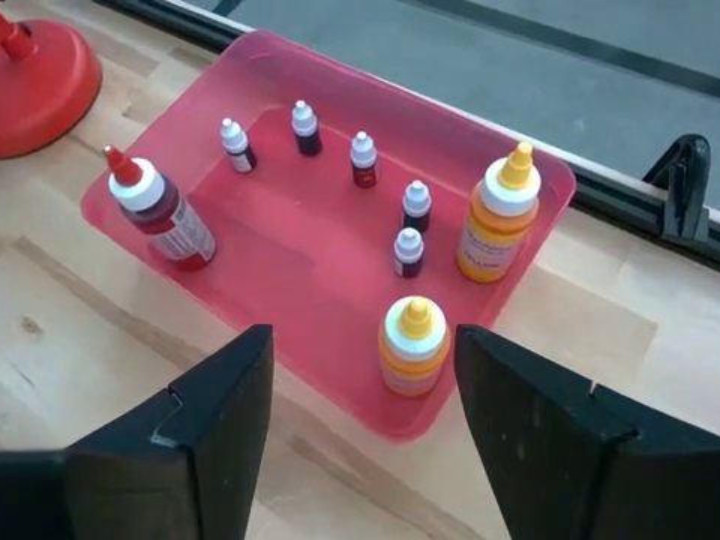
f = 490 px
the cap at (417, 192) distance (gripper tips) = 21.2 centimetres
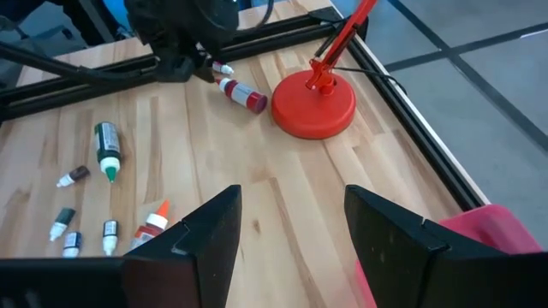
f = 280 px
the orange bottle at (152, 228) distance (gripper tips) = 32.9 centimetres
